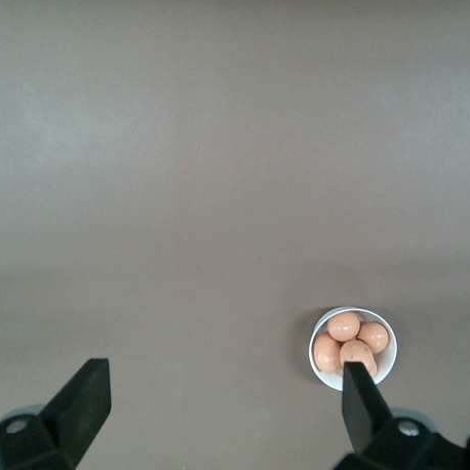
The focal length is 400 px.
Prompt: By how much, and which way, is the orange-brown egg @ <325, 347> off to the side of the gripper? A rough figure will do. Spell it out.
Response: right: eleven centimetres

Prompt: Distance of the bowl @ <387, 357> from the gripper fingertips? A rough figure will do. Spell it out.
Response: forty-four centimetres

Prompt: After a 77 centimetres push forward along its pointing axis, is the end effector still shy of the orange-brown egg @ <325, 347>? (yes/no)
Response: no

